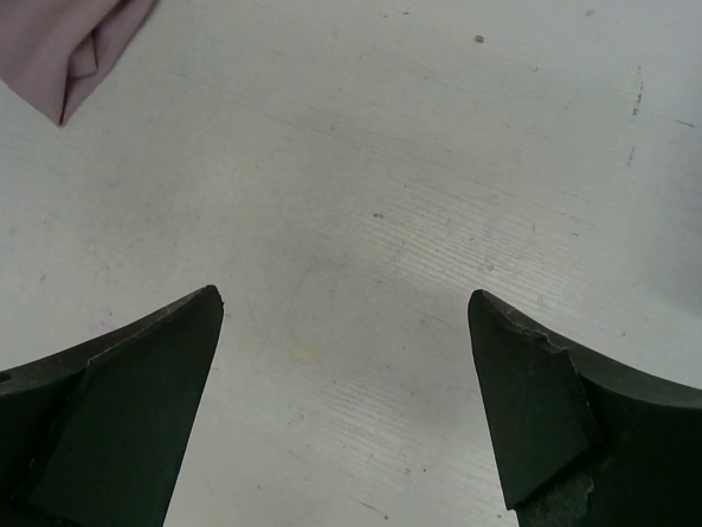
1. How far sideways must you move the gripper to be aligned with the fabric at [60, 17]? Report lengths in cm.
left 24.6
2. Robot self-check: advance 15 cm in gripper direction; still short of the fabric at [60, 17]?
Yes
